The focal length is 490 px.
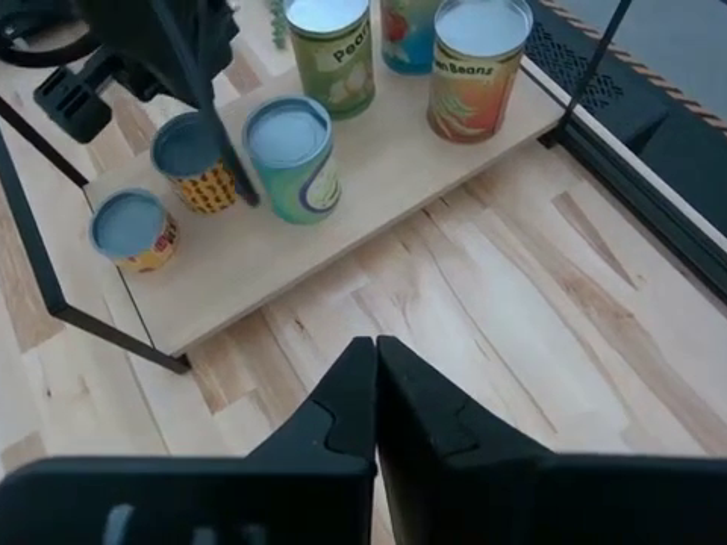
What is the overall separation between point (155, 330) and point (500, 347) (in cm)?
28.2

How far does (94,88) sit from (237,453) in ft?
0.958

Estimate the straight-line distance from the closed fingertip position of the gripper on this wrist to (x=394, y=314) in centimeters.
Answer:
32.0

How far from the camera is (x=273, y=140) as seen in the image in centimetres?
33.8

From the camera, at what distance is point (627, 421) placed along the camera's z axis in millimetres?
386

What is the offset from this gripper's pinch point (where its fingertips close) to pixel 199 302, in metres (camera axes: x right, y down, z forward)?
(-0.137, 0.005, 0.285)

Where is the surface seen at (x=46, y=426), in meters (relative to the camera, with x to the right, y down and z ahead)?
(-0.276, 0.134, 0.404)

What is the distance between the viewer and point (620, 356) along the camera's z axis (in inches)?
15.96

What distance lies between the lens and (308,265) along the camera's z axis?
402 millimetres

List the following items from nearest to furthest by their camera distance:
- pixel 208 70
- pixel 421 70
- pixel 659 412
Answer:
pixel 208 70, pixel 659 412, pixel 421 70

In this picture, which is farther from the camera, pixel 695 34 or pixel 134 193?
pixel 695 34

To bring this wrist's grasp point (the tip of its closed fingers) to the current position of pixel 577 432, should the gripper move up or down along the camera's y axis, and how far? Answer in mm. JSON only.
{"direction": "down", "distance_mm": 102}

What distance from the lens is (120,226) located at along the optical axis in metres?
0.393

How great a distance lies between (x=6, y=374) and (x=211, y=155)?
28.2cm

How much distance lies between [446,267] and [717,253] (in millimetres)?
219

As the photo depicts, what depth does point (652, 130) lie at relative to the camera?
84.7cm

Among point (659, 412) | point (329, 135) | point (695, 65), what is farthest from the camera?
point (695, 65)

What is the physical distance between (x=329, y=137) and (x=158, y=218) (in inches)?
6.44

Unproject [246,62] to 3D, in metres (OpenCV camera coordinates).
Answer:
(-0.134, -0.239, 0.551)

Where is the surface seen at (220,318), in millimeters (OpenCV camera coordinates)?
(-115, 37, 388)

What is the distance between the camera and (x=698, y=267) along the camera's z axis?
16.72 inches

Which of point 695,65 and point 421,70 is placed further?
point 695,65

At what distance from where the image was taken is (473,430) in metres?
0.066

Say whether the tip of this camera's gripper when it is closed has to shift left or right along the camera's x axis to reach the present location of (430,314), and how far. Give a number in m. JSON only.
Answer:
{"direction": "right", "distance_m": 0.054}

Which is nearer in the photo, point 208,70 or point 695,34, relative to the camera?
point 208,70

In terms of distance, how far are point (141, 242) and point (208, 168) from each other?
0.269 ft

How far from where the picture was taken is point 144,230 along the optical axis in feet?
1.280
